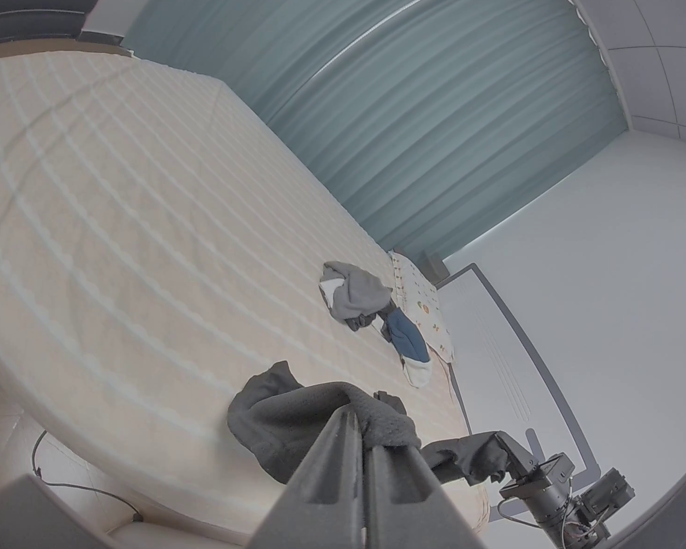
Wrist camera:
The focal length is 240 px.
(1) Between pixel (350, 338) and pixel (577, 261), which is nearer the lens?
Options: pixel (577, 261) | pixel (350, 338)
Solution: pixel (350, 338)
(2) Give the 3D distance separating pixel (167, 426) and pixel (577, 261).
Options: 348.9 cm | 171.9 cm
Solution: 171.9 cm
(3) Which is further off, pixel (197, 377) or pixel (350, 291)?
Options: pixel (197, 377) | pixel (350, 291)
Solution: pixel (350, 291)
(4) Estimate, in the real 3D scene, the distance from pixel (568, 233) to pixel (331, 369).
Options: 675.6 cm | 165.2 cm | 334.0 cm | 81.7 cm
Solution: 165.2 cm
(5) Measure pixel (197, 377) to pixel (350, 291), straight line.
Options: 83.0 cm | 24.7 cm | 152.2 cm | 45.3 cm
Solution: 45.3 cm
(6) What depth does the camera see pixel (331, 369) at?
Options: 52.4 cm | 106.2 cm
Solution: 52.4 cm
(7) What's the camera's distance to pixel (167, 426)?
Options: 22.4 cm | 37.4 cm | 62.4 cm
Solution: 22.4 cm
